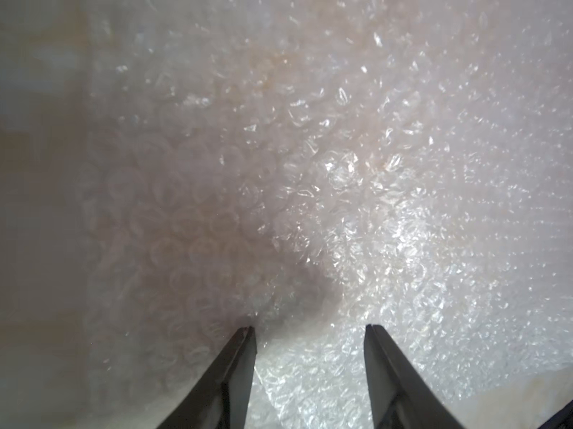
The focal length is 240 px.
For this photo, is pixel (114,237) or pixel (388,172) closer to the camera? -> pixel (114,237)
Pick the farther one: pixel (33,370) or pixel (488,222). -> pixel (488,222)
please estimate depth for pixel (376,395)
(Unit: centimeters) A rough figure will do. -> 8
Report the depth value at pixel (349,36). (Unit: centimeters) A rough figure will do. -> 8
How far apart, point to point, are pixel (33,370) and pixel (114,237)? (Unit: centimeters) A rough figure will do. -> 4
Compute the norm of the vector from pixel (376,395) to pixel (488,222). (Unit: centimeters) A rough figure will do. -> 11
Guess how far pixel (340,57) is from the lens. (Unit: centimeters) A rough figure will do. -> 8
